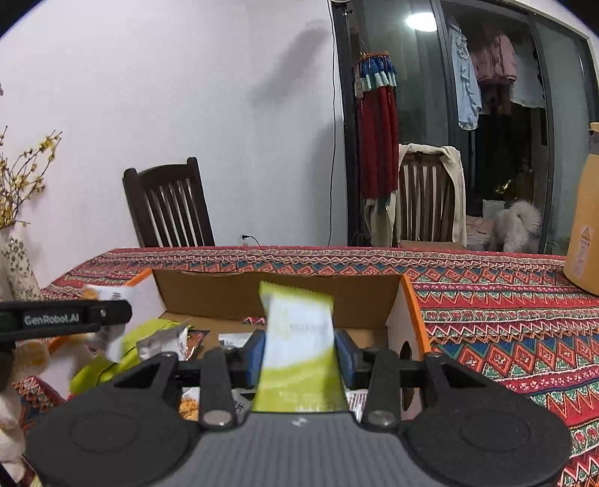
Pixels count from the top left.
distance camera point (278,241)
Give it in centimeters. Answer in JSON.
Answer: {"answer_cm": 194.3}
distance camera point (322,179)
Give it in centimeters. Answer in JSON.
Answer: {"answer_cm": 175.1}
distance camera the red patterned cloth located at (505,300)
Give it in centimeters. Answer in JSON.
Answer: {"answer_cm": 32.8}
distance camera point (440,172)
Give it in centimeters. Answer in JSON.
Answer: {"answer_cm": 129.6}
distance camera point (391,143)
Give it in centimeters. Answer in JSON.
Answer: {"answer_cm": 120.9}
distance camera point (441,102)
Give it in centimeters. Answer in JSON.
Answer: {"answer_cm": 145.7}
